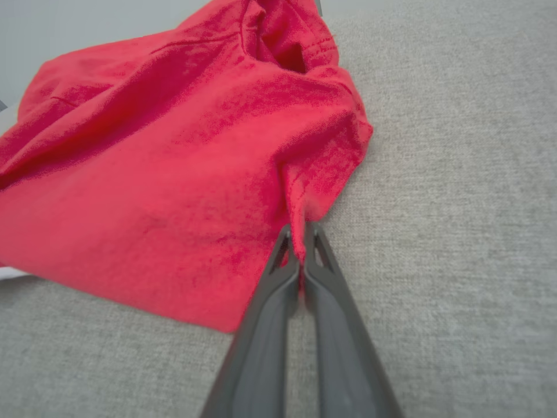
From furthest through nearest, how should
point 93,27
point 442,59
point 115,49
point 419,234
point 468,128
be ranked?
point 93,27
point 115,49
point 442,59
point 468,128
point 419,234

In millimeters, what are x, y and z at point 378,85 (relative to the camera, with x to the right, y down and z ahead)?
(60, -74, 167)

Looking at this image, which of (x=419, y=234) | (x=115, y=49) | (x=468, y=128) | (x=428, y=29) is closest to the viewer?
(x=419, y=234)

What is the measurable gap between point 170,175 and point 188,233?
0.094 ft

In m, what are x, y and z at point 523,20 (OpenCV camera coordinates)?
(0.162, -0.125, 0.173)

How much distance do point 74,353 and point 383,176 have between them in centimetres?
15.6

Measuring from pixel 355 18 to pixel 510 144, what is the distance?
19.9 cm

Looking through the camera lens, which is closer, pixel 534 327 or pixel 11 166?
pixel 534 327

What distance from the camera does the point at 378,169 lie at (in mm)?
128

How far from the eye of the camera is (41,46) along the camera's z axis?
2.462ft

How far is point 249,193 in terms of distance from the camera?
0.11 metres

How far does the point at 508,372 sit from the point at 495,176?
0.234 ft

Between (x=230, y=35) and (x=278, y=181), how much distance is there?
0.09m

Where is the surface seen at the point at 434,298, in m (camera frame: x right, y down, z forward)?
(0.052, 0.029, 0.092)

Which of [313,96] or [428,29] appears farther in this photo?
[428,29]

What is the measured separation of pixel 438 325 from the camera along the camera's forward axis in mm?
87

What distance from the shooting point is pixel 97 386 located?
0.11 metres

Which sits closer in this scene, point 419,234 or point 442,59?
point 419,234

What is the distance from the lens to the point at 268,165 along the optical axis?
4.16 inches

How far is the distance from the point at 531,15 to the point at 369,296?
0.740 feet

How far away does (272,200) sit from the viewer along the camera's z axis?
0.11m

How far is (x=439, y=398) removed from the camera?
7.8cm

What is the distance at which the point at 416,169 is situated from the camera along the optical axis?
0.12 m
